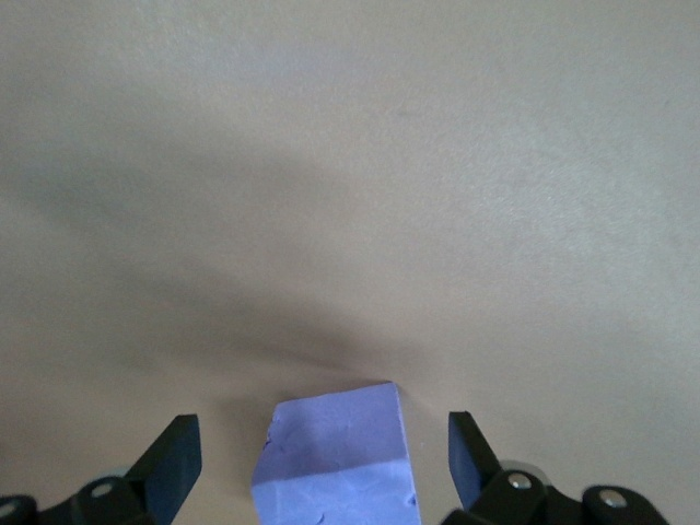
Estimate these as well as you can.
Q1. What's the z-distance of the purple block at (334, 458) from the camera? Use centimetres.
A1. Approximately 15.5 centimetres

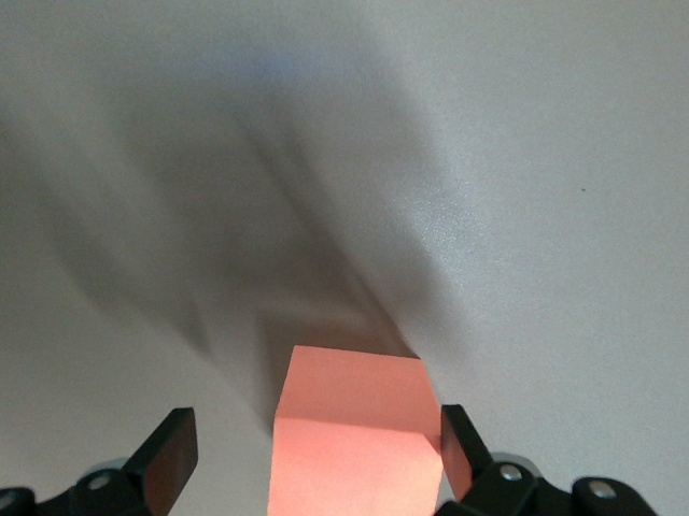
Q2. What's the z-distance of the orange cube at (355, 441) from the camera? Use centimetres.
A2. Approximately 14.2 centimetres

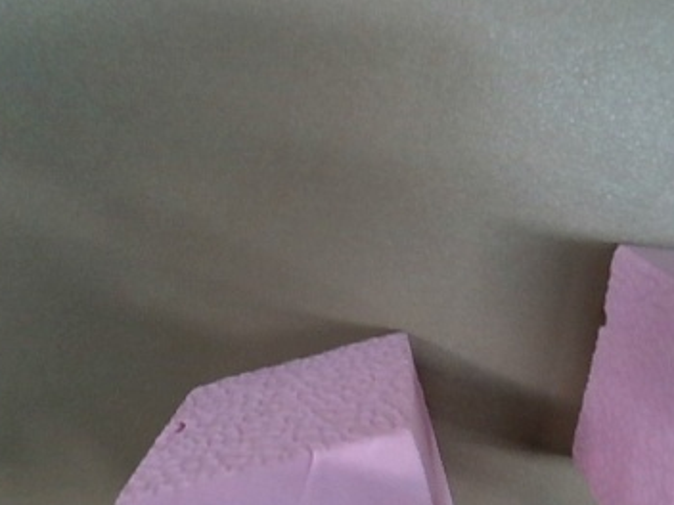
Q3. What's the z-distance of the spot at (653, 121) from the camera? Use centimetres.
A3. Approximately 17.5 centimetres

